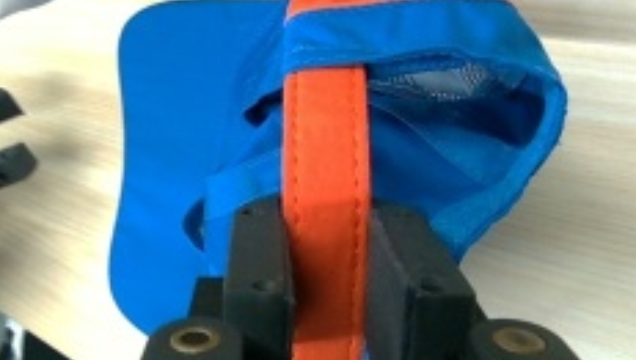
Between the surface at (563, 12) and the surface at (152, 314), the one that lies farther from the camera is the surface at (152, 314).
Between the surface at (180, 92) and the surface at (386, 221), the one that lies farther from the camera is the surface at (180, 92).
Between the surface at (609, 190) and the surface at (94, 125), the one that lies farther from the camera is the surface at (94, 125).
